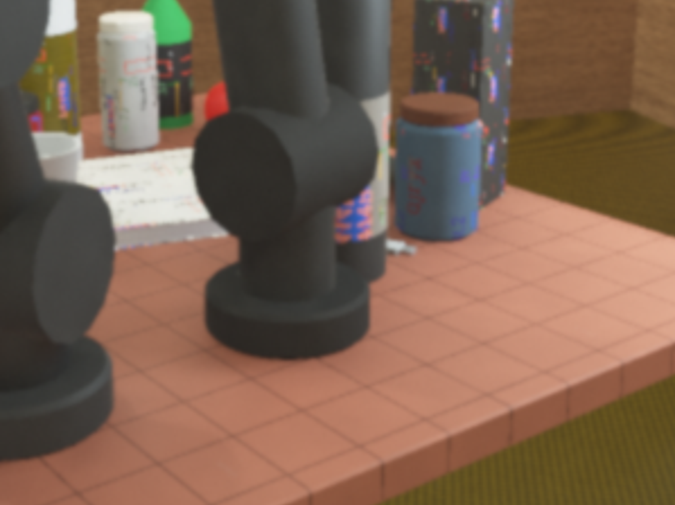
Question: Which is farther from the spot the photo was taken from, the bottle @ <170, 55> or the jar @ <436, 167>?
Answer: The bottle

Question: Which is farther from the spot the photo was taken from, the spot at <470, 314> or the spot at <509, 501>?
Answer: The spot at <509, 501>

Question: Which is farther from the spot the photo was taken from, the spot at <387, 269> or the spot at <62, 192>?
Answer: The spot at <387, 269>

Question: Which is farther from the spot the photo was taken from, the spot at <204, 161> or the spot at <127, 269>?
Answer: The spot at <127, 269>

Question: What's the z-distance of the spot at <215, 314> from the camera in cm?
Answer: Approximately 89.4 cm

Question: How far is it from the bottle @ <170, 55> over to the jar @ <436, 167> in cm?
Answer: Approximately 47.0 cm

